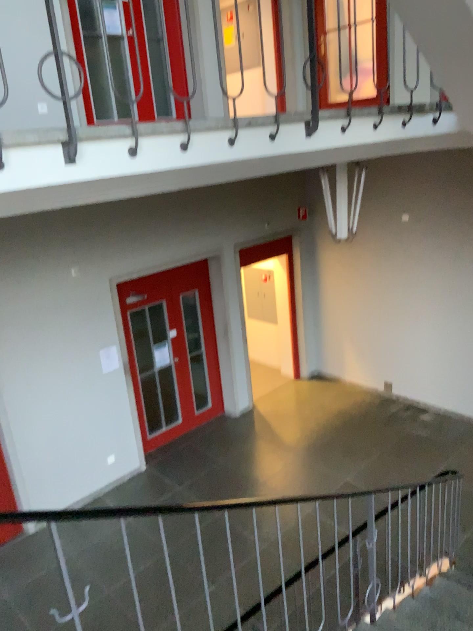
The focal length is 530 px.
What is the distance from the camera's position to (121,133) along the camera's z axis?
227 centimetres

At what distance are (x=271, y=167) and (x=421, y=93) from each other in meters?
1.33

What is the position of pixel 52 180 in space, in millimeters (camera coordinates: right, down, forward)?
(-738, -516, 2119)

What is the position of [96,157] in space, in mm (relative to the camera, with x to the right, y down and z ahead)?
(-589, -637, 2230)

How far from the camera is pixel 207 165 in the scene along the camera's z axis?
8.40 ft

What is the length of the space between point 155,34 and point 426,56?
128 cm

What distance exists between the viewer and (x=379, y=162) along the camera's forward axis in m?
4.60

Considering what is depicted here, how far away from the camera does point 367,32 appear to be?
3.09 metres

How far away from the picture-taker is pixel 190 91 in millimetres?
2408

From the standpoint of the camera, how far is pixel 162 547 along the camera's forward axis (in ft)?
6.68

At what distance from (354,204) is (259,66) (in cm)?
241

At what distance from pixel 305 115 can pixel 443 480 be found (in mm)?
2897

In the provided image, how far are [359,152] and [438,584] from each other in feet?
10.4

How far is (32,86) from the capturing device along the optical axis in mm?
1938

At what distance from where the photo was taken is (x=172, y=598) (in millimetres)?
2637

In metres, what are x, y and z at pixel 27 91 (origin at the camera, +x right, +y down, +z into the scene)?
(-0.76, -0.79, 1.93)

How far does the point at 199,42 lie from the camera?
7.75 feet
